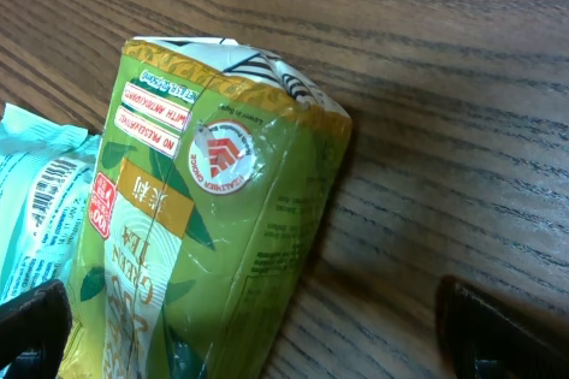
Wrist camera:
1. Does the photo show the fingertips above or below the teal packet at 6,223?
Below.
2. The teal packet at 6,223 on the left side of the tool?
Yep.
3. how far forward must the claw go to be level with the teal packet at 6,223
3.8 centimetres.
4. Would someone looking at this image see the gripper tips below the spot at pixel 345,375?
Nope.
